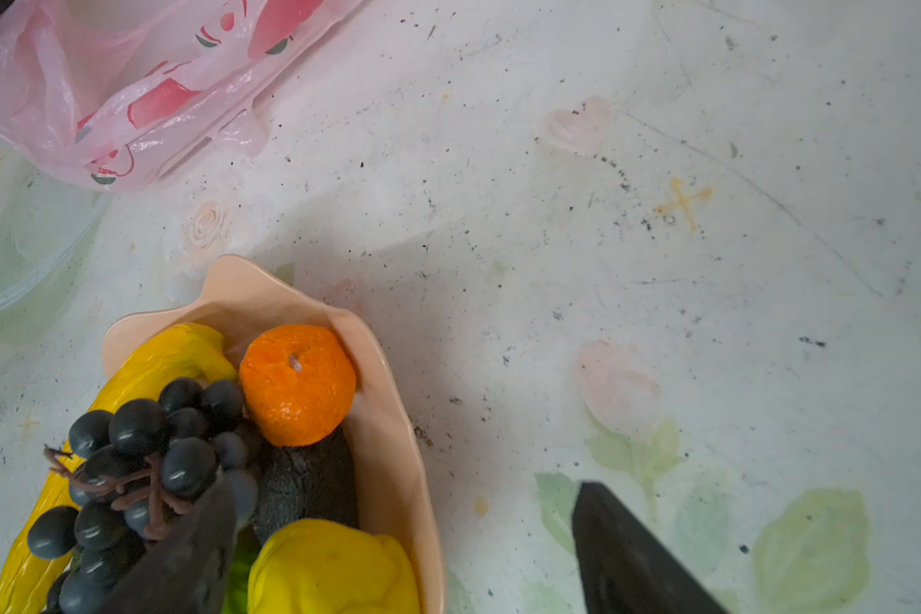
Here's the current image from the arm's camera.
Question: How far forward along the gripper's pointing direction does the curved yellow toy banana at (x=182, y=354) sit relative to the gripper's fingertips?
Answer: 0.125 meters

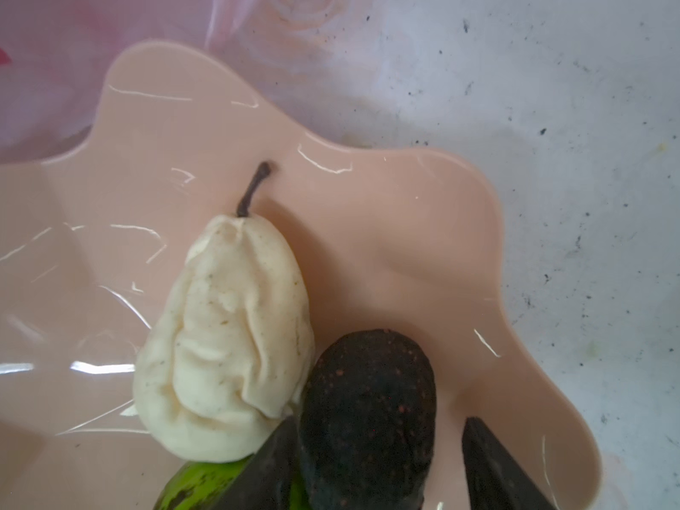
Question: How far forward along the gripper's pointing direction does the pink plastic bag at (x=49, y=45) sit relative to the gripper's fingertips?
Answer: 0.110 meters

